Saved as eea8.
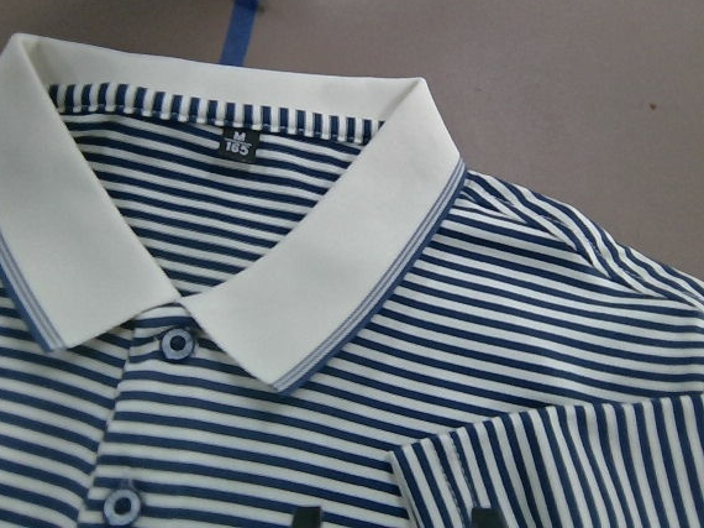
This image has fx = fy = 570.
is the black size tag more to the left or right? left
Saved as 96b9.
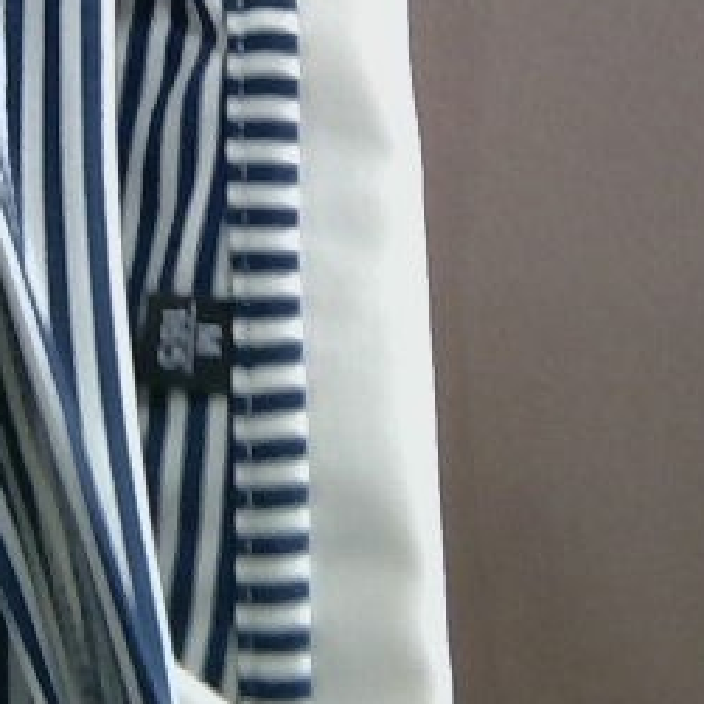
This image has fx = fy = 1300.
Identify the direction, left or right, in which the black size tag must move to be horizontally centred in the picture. right
